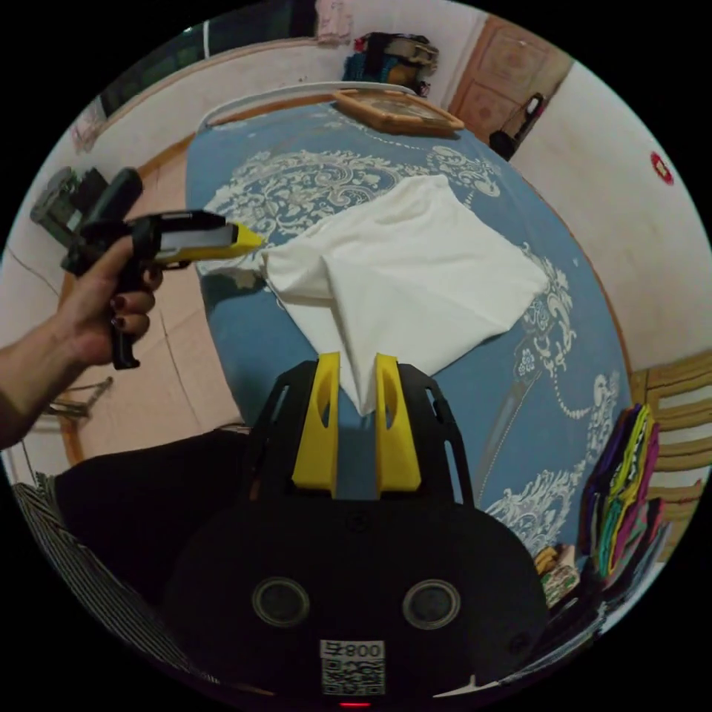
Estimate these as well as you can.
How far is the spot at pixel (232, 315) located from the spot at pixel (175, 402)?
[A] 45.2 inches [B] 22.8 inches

[A] 45.2 inches

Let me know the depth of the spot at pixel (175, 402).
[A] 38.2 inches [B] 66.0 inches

[A] 38.2 inches

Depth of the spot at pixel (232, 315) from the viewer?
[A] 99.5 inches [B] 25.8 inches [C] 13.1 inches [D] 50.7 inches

[C] 13.1 inches

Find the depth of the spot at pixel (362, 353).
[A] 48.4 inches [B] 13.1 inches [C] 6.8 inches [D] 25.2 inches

[B] 13.1 inches

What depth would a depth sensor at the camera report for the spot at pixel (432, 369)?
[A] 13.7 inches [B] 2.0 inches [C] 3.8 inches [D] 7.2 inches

[A] 13.7 inches

